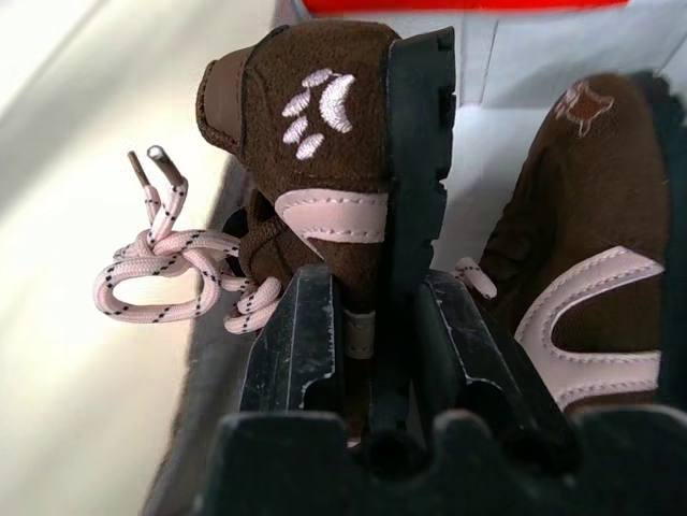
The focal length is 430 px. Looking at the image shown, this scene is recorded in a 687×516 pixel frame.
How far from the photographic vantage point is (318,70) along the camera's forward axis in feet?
0.247

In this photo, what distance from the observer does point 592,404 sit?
0.103 metres

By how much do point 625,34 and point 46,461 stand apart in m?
0.310

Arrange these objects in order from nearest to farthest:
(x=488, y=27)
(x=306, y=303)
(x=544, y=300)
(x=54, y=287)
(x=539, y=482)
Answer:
(x=539, y=482)
(x=306, y=303)
(x=544, y=300)
(x=488, y=27)
(x=54, y=287)

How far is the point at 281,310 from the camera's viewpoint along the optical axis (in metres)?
0.073

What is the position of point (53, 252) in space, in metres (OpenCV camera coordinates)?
(-0.166, -0.003, 0.243)

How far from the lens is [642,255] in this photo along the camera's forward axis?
0.340 ft

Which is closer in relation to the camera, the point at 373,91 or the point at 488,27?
the point at 373,91

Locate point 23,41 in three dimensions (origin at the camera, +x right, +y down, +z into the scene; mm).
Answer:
(-233, -159, 309)

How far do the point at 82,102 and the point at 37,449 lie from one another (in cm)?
21.0

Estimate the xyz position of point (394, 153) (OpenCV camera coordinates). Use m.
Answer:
(0.009, -0.017, 0.071)

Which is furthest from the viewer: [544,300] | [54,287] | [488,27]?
[54,287]

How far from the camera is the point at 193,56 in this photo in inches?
10.53

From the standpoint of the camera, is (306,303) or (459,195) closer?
(306,303)

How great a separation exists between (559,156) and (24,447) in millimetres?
279

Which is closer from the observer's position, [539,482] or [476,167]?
[539,482]

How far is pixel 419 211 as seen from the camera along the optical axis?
0.073 m

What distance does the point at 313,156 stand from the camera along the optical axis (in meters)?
0.076

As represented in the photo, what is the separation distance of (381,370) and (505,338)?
0.028 meters

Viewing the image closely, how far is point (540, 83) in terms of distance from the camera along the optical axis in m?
0.179

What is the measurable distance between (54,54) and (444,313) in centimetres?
35.2

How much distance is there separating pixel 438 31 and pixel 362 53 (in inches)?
0.52

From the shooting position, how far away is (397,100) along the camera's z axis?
0.071 m
